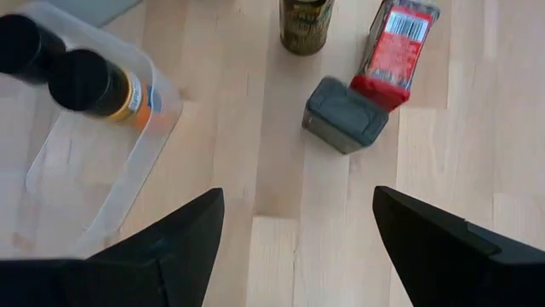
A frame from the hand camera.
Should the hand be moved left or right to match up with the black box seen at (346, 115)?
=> right
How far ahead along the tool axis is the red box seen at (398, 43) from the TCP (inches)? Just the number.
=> 5.6
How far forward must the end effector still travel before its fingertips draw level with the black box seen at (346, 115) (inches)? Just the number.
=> 4.2
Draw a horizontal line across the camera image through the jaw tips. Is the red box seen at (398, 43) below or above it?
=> Above.
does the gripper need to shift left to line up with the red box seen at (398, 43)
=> No.
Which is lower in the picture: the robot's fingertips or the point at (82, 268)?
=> The point at (82, 268).
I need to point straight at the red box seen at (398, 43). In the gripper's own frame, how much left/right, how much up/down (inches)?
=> right 3.6, up 2.4
